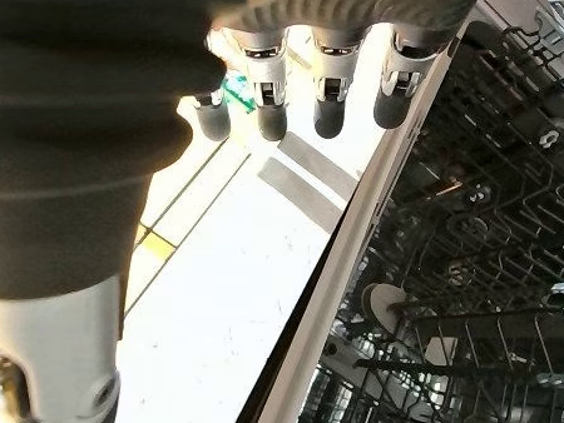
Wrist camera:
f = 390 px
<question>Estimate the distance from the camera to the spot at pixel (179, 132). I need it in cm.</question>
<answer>The spot at pixel (179, 132) is at a depth of 6.2 centimetres.</answer>
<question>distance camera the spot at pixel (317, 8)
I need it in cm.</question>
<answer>The estimated depth of the spot at pixel (317, 8) from the camera is 8.3 centimetres.</answer>
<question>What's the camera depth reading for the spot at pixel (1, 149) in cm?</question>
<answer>Measured from the camera, the spot at pixel (1, 149) is 4.5 centimetres away.</answer>
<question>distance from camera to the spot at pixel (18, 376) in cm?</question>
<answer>The depth of the spot at pixel (18, 376) is 6.3 centimetres.</answer>
